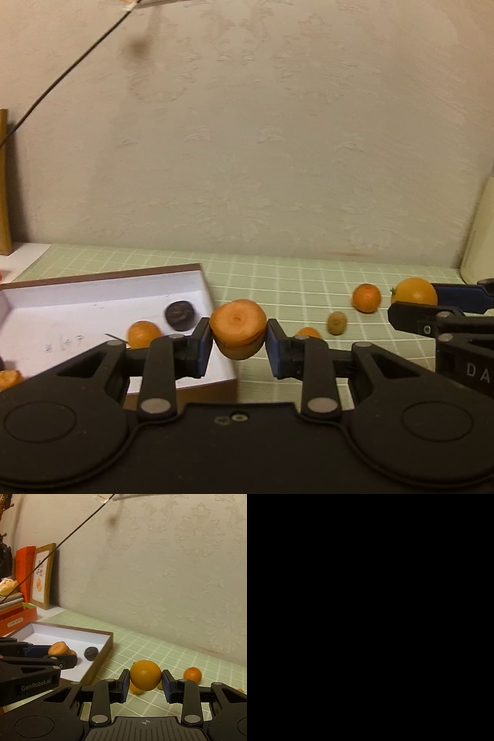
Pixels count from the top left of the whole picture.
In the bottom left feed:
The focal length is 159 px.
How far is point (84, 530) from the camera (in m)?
0.53
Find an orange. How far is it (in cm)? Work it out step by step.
Position in the image: (145, 675)
Edges: (145, 659), (145, 691)
Span in pixels = 691 - 659 = 32 px
Actual span ~ 2.8 cm
Depth = focal length * actual span / span in pixels = 159 * 2.8 / 32 = 13.9 cm
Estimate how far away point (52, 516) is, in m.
0.58
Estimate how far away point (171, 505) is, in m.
0.36
